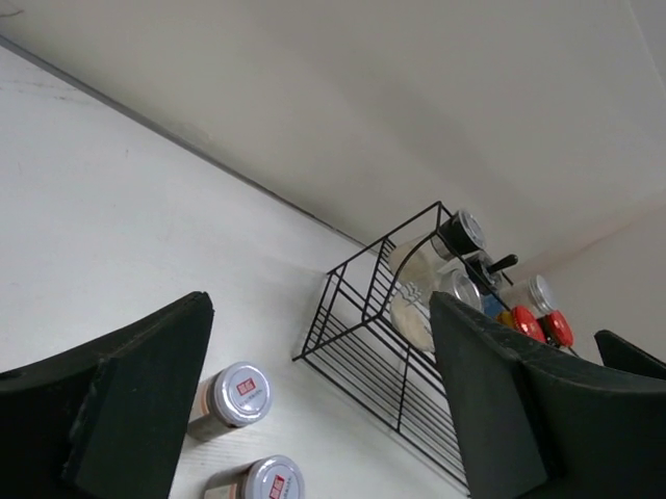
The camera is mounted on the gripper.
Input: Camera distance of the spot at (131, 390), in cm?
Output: 9.2 centimetres
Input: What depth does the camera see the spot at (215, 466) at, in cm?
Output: 43.8 centimetres
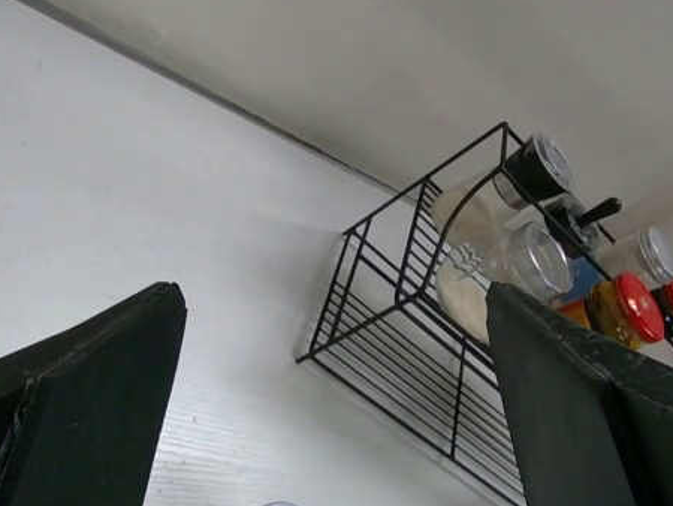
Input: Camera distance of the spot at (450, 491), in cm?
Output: 63.8 centimetres
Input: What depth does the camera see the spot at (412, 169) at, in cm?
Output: 84.2 centimetres
